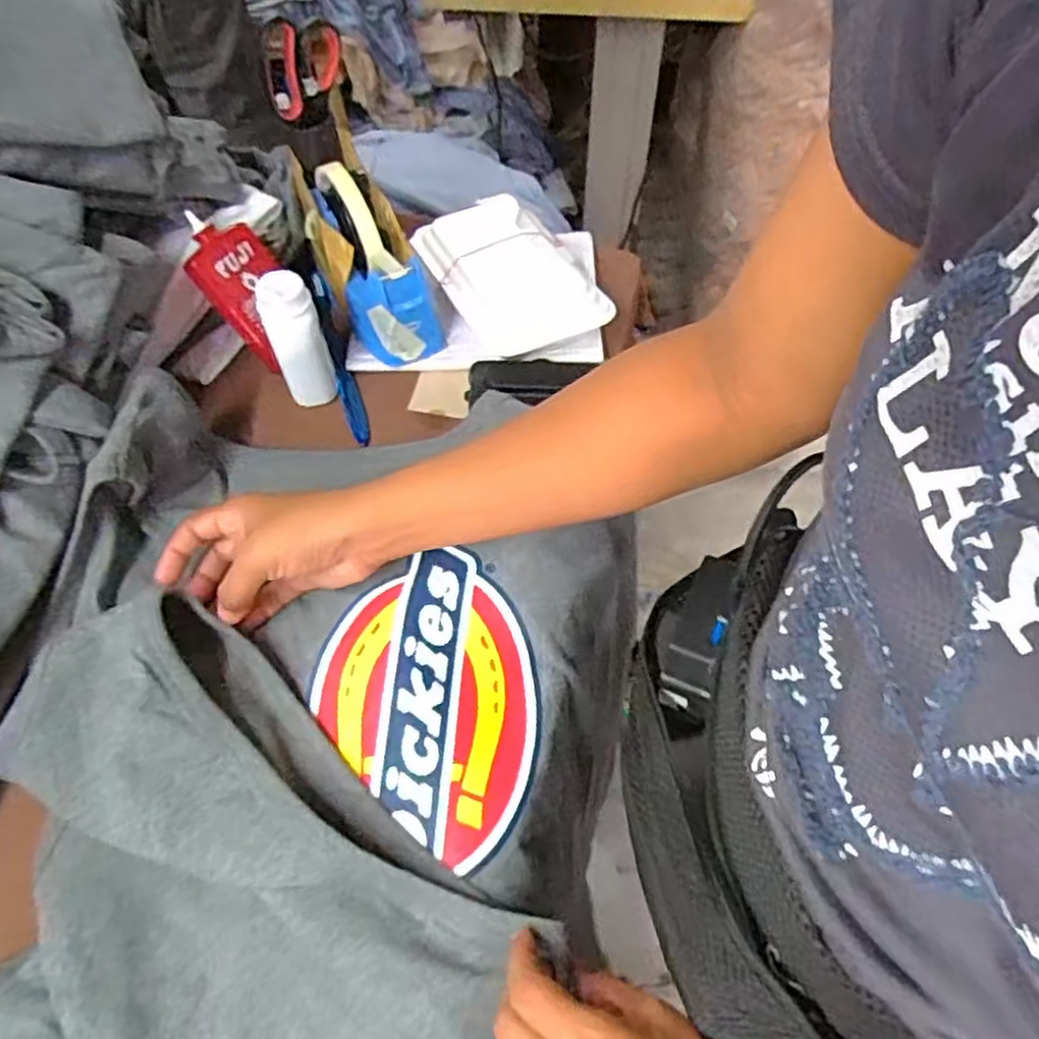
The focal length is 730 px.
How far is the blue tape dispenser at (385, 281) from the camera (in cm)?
55.6
